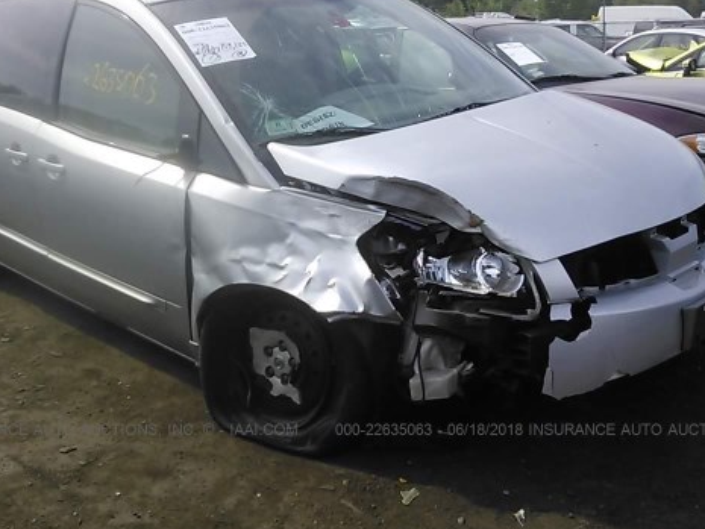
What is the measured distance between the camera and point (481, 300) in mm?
2732

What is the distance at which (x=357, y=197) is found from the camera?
290 centimetres

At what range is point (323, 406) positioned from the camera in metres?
3.08

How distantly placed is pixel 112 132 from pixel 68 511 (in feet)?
5.11

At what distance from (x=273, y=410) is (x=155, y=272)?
2.42 ft

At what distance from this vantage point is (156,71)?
11.2 ft

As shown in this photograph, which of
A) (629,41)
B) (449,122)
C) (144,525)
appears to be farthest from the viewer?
(629,41)

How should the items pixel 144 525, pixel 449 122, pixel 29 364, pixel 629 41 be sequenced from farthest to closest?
pixel 629 41
pixel 29 364
pixel 449 122
pixel 144 525

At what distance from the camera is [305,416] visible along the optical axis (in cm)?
315

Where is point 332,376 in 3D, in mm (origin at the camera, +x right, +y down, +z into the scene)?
(-69, 391, 2995)

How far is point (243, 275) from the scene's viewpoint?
3.05 meters

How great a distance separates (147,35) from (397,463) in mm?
1956

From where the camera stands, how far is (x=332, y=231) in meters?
2.85

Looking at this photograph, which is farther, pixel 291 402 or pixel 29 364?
pixel 29 364

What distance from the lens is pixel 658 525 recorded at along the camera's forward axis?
9.02 ft

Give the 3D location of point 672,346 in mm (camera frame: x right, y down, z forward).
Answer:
(1070, 274, 2911)

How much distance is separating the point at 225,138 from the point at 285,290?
2.11 feet

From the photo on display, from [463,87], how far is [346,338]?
153cm

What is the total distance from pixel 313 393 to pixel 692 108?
3336 millimetres

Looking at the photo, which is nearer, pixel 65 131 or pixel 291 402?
pixel 291 402

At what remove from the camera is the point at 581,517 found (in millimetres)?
2798

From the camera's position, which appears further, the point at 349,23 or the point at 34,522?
the point at 349,23

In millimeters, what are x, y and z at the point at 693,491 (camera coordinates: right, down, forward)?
(1137, 758, 2912)
